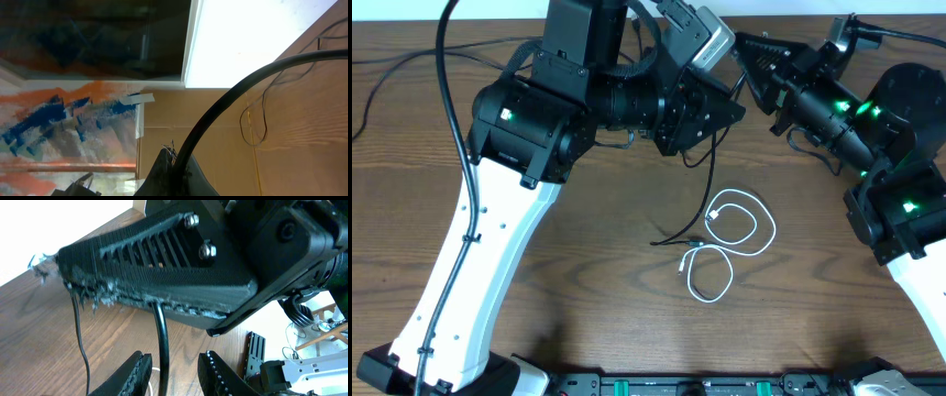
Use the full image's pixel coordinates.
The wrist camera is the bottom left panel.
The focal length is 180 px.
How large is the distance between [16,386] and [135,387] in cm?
46.7

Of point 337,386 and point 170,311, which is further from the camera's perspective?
point 337,386

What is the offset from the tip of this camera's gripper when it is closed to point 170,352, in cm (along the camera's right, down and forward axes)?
(-1.3, 12.8, 43.4)

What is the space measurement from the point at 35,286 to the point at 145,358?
58.4cm

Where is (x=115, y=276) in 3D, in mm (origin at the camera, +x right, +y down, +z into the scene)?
(-23, -8, 68)

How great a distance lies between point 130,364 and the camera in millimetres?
75

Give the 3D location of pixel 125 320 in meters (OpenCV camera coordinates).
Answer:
(-0.151, 0.068, 0.542)

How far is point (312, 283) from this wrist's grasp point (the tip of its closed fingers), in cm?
9.9

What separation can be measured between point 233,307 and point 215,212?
0.169 ft

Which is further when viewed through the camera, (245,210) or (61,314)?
(61,314)

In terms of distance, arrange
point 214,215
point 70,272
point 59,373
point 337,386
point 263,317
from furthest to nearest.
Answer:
point 263,317
point 59,373
point 337,386
point 214,215
point 70,272

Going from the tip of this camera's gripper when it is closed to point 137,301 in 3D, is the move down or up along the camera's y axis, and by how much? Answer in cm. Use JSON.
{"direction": "up", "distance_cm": 3.3}

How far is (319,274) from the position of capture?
0.350ft

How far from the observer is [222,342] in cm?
60.8

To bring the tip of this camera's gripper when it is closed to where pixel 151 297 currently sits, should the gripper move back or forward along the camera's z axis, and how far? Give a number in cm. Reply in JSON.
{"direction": "back", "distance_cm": 2.4}

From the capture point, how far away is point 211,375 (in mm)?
77

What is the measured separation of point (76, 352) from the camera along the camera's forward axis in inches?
17.68

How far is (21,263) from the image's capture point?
506mm

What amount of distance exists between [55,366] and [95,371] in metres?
0.091

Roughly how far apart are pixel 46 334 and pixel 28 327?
4.7 centimetres

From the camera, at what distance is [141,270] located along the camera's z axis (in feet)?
0.235

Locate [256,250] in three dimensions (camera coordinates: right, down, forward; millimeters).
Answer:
(33, -19, 71)

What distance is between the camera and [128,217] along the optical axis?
848mm

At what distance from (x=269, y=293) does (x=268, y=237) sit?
23 mm

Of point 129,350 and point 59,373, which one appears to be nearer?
point 59,373

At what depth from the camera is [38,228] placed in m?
0.496

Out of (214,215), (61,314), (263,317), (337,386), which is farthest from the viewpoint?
(263,317)
